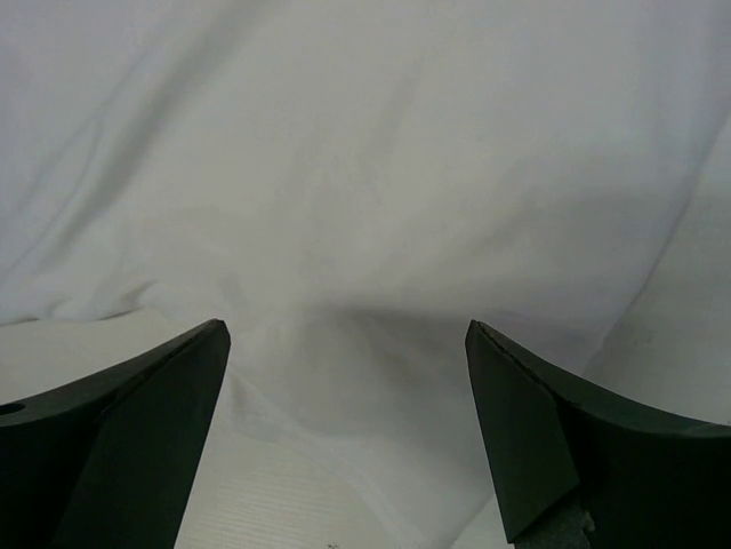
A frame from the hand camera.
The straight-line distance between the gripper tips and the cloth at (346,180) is 0.074 metres.
